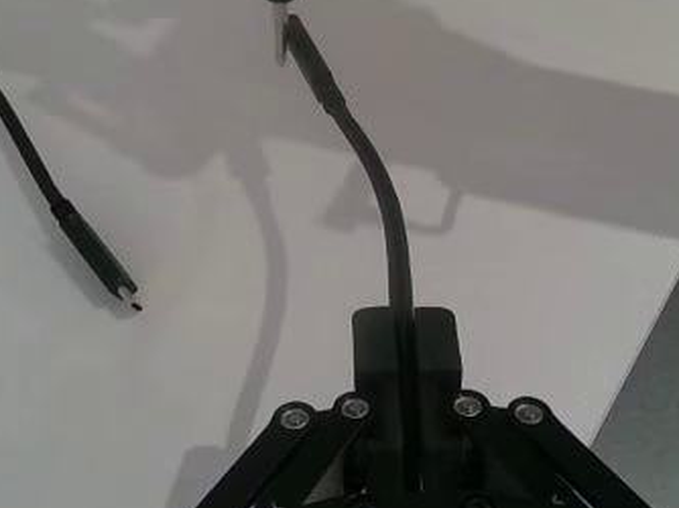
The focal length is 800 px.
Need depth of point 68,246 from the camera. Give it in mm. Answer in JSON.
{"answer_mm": 254}
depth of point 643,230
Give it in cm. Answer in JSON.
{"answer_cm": 27.9}
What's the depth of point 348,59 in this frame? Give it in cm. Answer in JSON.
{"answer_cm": 31.2}
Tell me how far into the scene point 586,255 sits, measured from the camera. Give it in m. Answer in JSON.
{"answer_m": 0.269}
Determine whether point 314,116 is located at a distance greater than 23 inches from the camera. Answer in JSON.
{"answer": false}
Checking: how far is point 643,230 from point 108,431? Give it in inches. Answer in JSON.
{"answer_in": 7.4}
